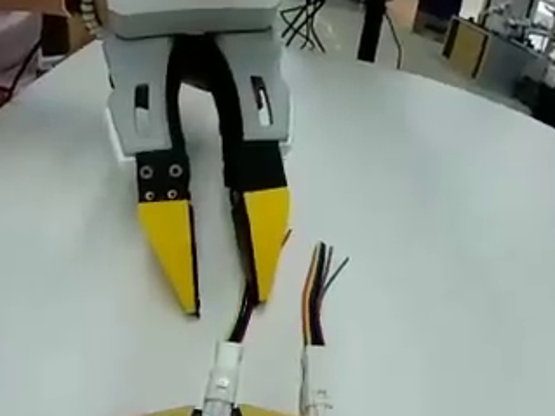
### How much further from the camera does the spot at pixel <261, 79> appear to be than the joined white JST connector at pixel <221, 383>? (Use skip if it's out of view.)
1.7in

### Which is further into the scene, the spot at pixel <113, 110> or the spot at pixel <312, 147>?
The spot at pixel <312, 147>

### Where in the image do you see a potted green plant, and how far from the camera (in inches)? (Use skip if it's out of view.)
skip

